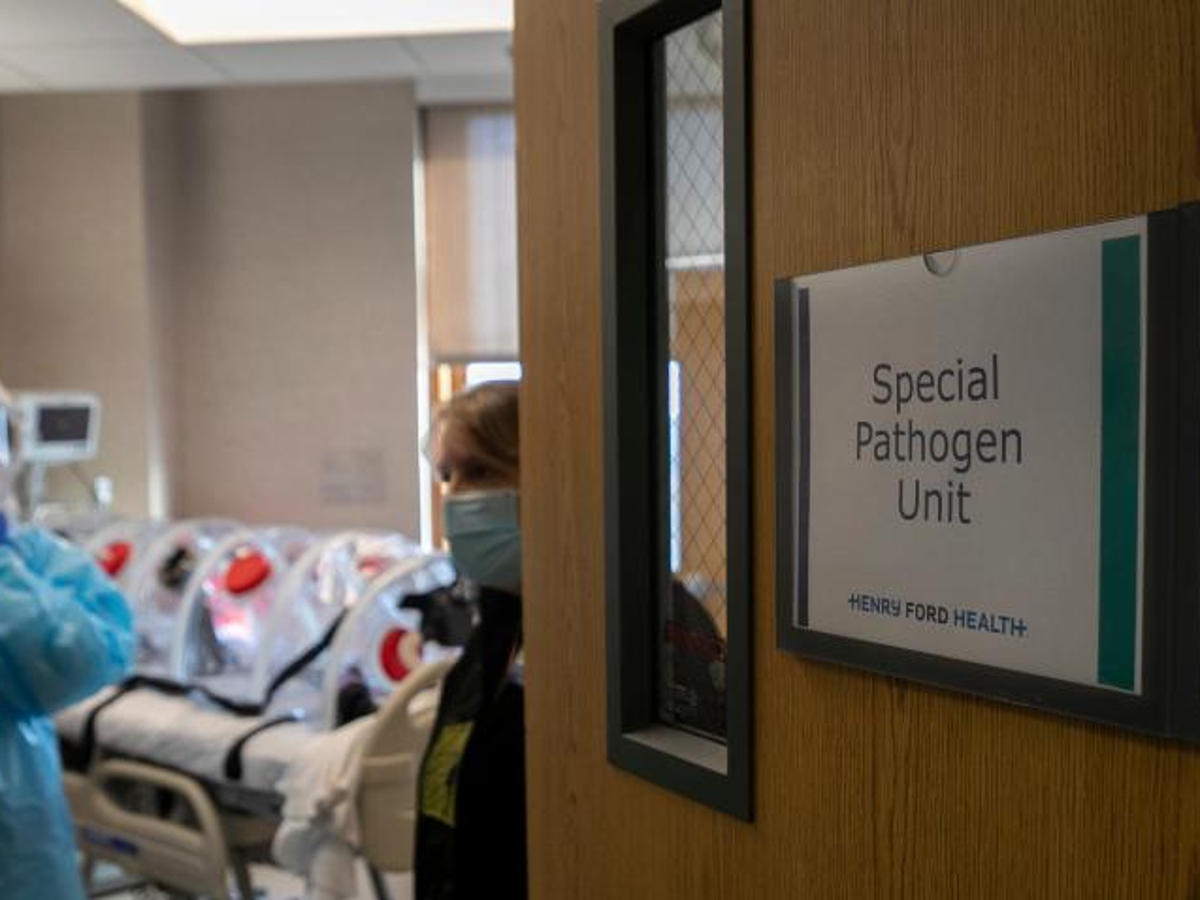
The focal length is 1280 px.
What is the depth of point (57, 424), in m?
4.750
